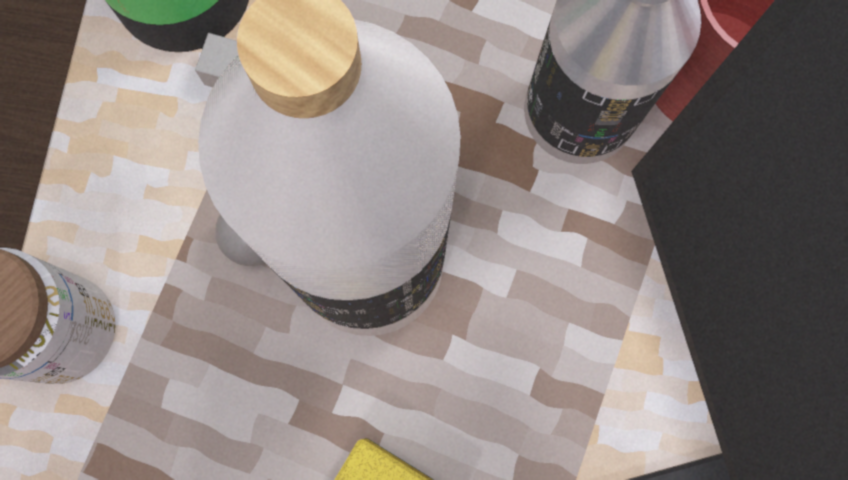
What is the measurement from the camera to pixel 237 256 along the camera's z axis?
1.618ft

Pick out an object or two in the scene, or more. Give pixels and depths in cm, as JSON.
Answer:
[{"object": "bottle", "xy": [335, 161], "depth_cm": 25.0}]

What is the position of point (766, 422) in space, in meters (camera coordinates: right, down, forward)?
(0.125, 0.067, 0.321)

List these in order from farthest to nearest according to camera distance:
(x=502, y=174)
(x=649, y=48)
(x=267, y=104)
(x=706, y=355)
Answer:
(x=502, y=174) > (x=649, y=48) > (x=706, y=355) > (x=267, y=104)

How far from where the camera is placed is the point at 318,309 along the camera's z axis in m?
0.43

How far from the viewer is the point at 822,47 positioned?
0.22 m

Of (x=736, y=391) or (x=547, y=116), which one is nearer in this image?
(x=736, y=391)

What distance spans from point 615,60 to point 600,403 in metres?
0.21

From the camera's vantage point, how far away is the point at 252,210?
275mm

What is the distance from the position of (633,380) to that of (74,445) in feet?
1.06

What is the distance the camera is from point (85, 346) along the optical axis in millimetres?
473

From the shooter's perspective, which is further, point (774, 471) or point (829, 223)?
point (774, 471)

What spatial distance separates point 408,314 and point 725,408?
0.574 ft

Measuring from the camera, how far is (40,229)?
1.734 feet

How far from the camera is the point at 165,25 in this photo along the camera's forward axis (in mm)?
514

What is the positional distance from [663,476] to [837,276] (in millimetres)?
274

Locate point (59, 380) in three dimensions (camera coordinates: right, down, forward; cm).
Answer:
(-20.2, 7.8, 48.8)

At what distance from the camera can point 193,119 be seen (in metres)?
0.54
